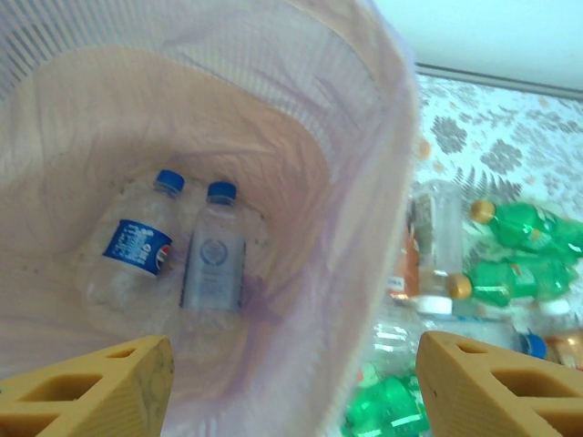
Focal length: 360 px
> Which side of the Pocari Sweat bottle at [213, 275], right or left in the camera view, faces away from the green bottle at [523, 227]?
left
> If y coordinates were measured upward from the bottom edge of the photo, which of the Pocari Sweat bottle at [213, 275] or the blue cap at [168, 177] would have the larger y?
the blue cap
> If you edit the photo so the blue cap at [168, 177] and the green bottle at [523, 227] trade places, would the green bottle at [523, 227] then be on the left or right of the blue cap at [168, 177]?
left
